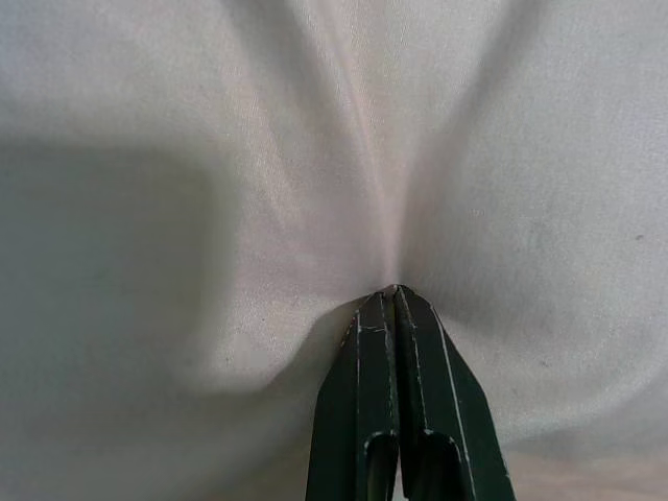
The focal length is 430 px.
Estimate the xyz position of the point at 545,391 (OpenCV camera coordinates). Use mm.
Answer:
(49, 34, 101)

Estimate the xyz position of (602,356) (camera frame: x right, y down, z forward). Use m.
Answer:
(0.061, 0.025, 0.097)

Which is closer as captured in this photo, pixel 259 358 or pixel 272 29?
pixel 272 29

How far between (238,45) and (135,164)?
0.026m

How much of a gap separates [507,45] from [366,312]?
0.192 feet

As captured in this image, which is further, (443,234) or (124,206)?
(443,234)

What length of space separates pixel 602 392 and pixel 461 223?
2.16 inches

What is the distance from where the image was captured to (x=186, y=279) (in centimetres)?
8.3

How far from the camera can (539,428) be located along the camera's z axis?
104 mm

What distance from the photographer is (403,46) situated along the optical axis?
0.079 metres

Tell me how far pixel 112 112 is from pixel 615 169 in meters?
0.094

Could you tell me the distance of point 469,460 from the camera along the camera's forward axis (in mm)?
61

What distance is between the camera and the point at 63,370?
0.261 ft

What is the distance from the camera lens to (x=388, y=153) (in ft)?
0.286

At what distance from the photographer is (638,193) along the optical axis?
85 millimetres

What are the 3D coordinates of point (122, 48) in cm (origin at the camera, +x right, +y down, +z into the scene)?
(-3.3, -3.1, 6.5)

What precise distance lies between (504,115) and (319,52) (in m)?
0.038

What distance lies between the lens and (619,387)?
100 millimetres

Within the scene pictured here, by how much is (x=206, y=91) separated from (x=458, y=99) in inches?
1.89

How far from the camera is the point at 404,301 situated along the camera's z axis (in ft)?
0.294
